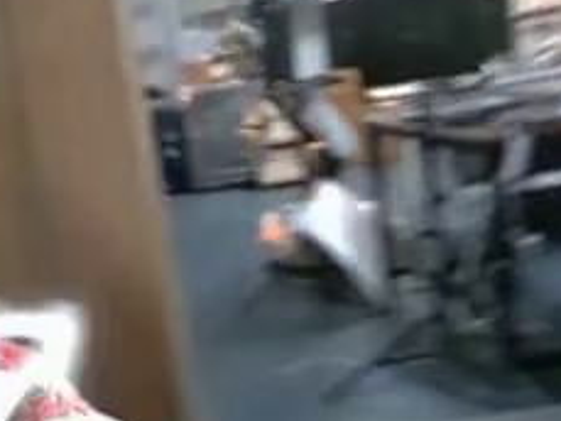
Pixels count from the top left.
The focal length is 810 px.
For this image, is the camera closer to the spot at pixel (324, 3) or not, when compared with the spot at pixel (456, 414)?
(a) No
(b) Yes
a
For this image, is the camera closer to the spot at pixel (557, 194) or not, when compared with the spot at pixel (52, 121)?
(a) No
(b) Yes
a
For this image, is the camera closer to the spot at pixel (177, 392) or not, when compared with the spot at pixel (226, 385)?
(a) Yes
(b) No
a
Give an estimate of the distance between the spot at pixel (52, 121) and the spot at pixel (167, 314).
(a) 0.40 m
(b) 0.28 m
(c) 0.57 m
a
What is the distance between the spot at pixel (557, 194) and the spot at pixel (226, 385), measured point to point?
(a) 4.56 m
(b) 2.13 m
b
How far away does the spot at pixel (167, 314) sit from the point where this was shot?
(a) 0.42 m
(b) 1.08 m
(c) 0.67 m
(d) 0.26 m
b
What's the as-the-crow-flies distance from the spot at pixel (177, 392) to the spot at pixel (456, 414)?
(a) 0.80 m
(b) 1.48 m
b
